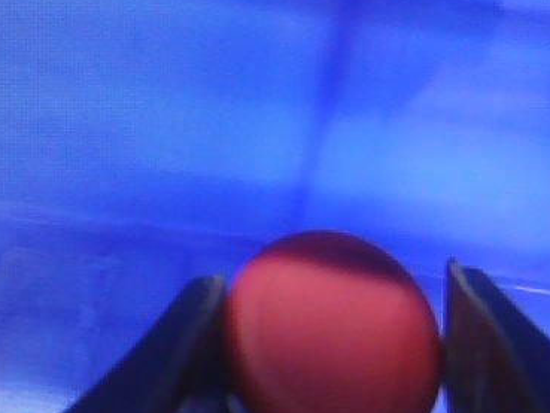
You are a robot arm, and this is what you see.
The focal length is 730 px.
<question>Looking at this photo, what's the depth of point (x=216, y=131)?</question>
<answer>12.3 centimeters</answer>
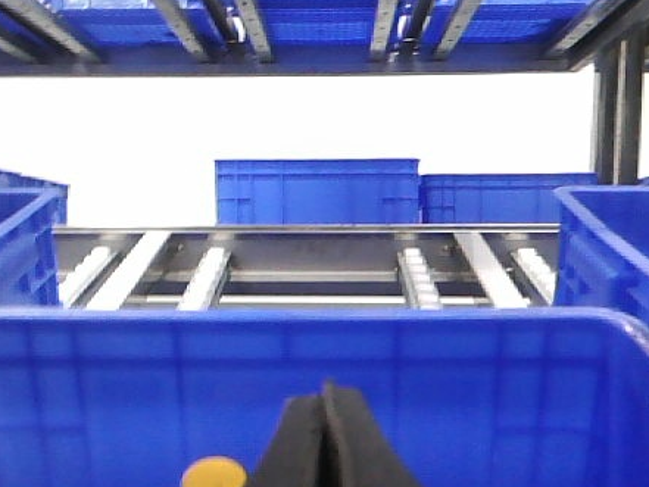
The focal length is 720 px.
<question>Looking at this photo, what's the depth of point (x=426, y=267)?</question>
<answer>93.5 centimeters</answer>
